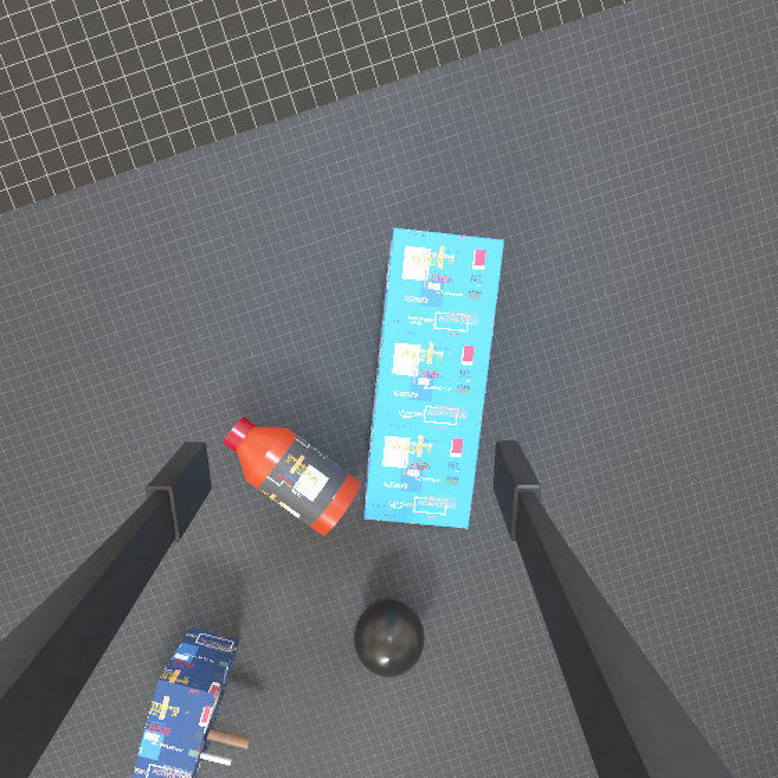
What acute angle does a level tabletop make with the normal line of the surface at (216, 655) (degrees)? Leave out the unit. 0
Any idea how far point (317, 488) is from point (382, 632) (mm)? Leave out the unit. 144
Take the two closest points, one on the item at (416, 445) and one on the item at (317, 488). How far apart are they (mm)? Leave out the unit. 7
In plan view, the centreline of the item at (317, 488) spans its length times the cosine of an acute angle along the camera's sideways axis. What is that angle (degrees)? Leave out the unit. 37
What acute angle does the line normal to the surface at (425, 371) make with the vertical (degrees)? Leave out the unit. 0
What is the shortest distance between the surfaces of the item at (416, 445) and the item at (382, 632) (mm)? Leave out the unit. 117
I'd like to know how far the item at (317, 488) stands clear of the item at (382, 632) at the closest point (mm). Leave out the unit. 86
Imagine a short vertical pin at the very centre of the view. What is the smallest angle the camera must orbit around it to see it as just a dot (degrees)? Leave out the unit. 7
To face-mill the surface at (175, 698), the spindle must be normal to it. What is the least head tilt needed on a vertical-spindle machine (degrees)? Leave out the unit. 0
